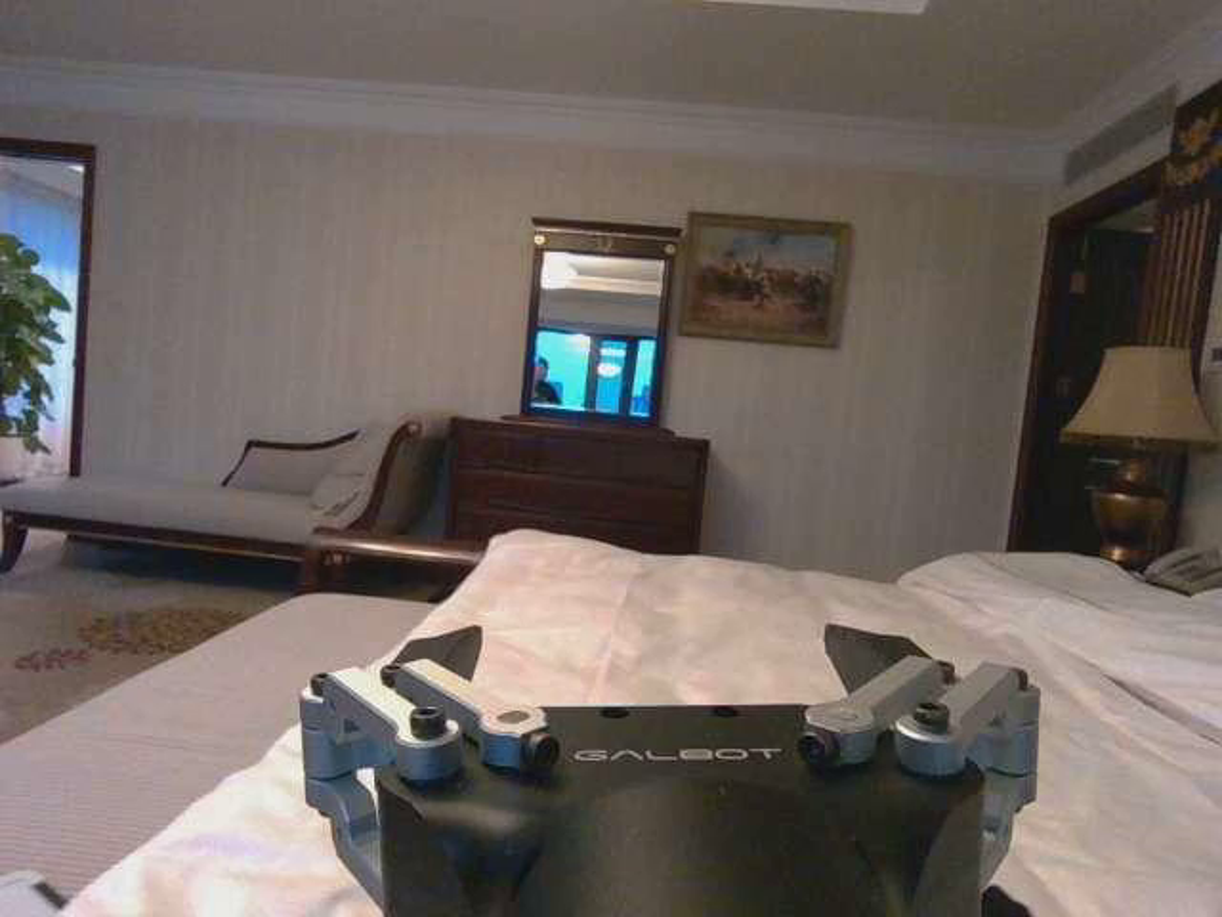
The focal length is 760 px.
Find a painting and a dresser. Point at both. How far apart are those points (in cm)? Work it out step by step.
Painting: pixel (766, 277), depth ≈ 360.9 cm
Dresser: pixel (625, 488), depth ≈ 323.5 cm
Offset in the image plane ≈ 120.8 cm
Depth offset = 360.9 - 323.5 = 37.4 cm
Distance = √(offset in the image plane² + depth offset²) = √(120.8² + 37.4²) = 126.5 cm
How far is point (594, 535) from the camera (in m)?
3.26
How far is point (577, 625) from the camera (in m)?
1.10
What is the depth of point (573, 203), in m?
3.63
